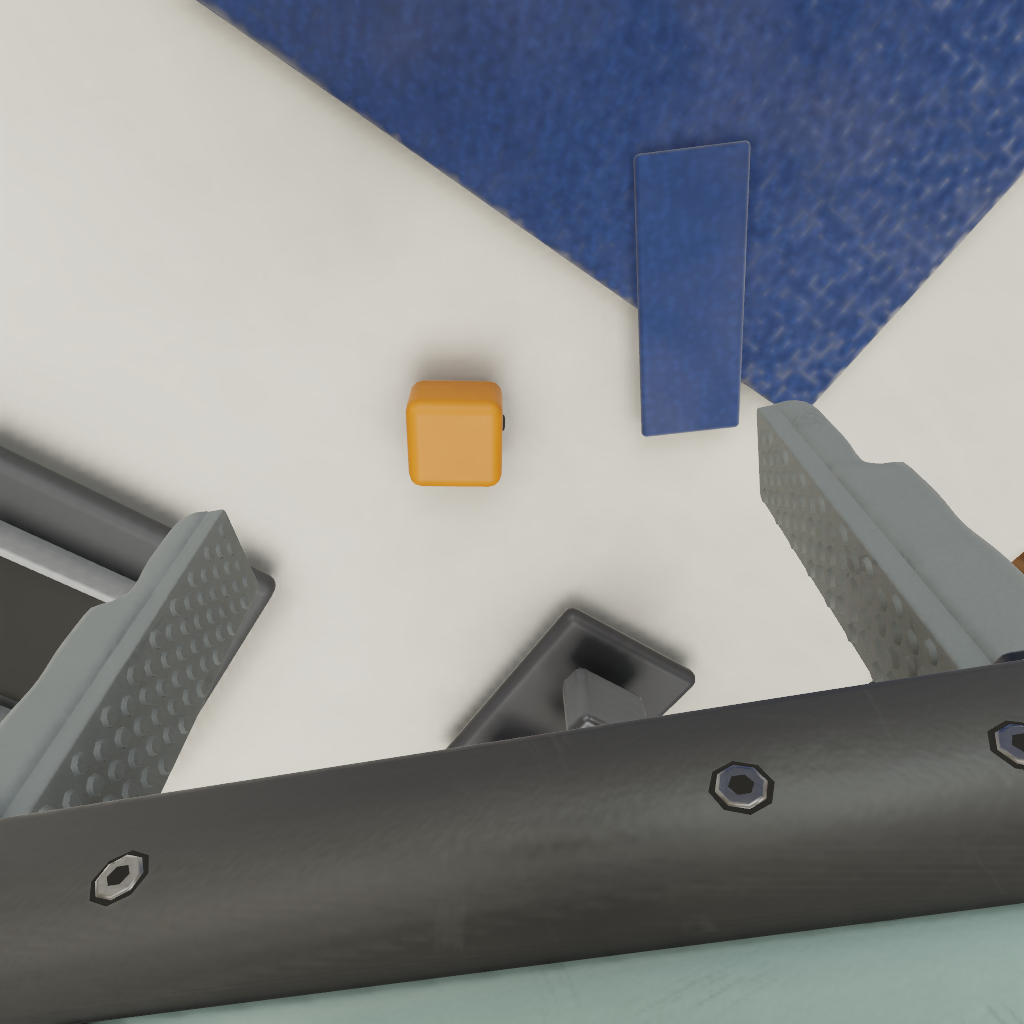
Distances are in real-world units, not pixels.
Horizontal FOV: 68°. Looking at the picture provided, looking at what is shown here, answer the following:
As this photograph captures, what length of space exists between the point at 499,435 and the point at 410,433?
26 millimetres

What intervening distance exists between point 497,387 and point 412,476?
0.037 metres

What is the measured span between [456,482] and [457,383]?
30 mm

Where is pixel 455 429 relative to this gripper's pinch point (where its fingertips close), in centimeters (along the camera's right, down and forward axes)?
(-1.2, -2.2, 6.3)

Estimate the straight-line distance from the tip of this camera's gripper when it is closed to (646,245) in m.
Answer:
0.096

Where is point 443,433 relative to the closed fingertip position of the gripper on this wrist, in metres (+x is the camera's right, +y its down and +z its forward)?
(-0.016, -0.020, 0.064)

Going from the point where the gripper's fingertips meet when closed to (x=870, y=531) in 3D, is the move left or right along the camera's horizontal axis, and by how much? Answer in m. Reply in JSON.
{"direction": "right", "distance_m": 0.053}

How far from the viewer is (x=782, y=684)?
0.297 meters

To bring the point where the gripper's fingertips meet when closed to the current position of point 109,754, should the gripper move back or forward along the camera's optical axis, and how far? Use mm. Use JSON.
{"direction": "back", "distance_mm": 49}

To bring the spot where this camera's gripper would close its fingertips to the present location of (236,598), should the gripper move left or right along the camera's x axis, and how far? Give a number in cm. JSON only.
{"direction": "left", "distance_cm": 5.1}

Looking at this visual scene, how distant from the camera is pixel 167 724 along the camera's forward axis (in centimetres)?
12.0

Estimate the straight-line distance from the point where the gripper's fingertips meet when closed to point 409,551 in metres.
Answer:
0.116

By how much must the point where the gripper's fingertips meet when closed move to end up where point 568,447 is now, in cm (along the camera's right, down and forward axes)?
(2.2, -1.9, 9.1)

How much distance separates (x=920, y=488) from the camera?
0.108m

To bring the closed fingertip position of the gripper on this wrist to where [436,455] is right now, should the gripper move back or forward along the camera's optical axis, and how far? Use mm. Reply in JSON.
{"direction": "forward", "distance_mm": 67}

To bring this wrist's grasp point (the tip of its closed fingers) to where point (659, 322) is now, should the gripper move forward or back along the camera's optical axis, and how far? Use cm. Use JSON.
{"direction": "forward", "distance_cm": 6.2}

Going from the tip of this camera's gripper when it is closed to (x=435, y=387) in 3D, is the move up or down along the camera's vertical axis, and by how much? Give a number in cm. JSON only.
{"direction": "up", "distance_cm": 3.5}

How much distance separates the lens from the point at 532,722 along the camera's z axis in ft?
0.945

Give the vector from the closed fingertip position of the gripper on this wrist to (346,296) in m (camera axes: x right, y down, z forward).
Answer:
(-0.044, -0.060, 0.066)

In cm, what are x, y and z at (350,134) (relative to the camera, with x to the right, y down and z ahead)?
(-4.2, -9.9, 19.8)
